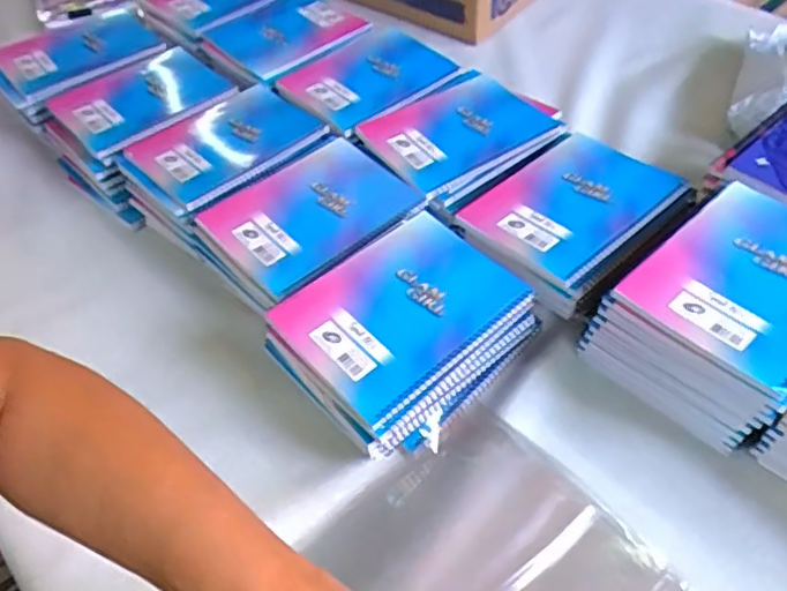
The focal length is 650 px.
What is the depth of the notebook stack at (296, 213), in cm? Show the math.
Endpoints: (226, 267), (382, 165)
Actual span ≈ 20.2 cm
Span in the image = sqrt((382 - 226)^2 + (267 - 165)^2) = 186 px
Depth = focal length * actual span / span in the image = 650 * 20.2 / 186 = 70.6 cm
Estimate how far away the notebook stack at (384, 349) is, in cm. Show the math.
Endpoints: (313, 401), (504, 268)
Actual span ≈ 22.0 cm
Span in the image = sqrt((504 - 313)^2 + (401 - 268)^2) = 233 px
Depth = focal length * actual span / span in the image = 650 * 22.0 / 233 = 61.4 cm
